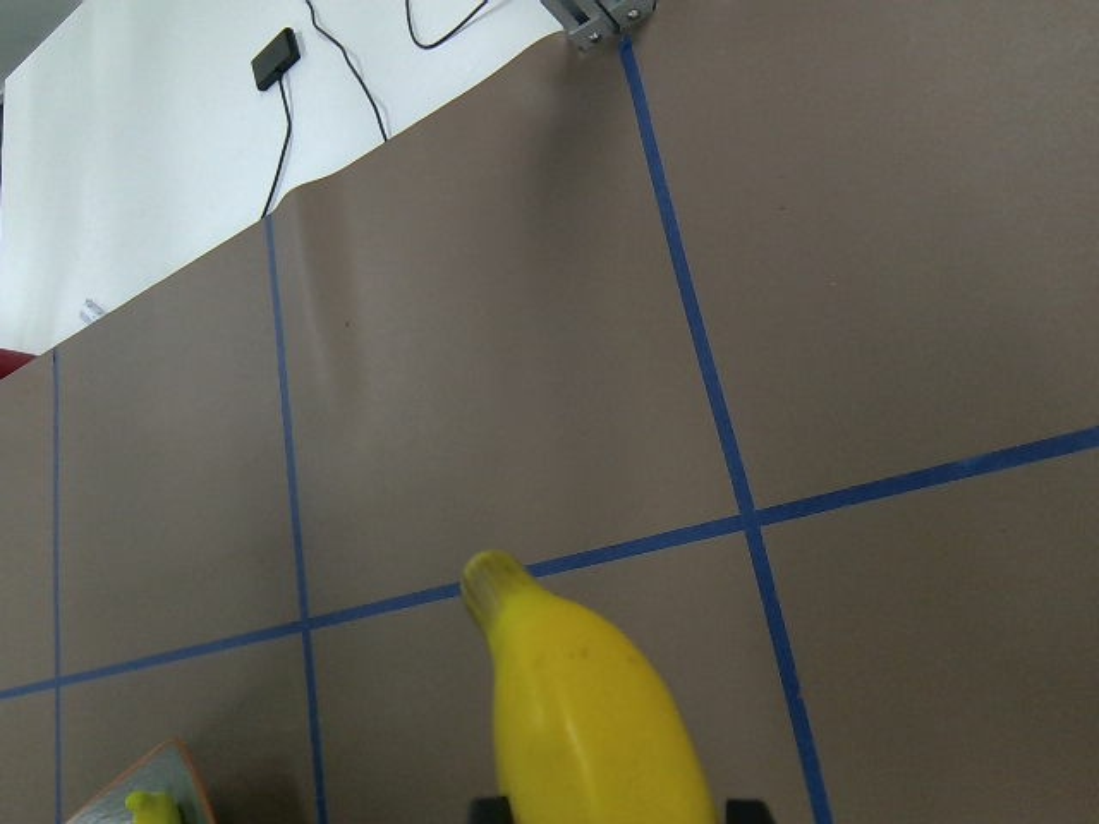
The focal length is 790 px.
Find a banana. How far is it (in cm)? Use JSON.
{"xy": [593, 742], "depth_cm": 13.7}
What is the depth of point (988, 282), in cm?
43.5
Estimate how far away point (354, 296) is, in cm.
70.6
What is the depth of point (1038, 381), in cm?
41.5
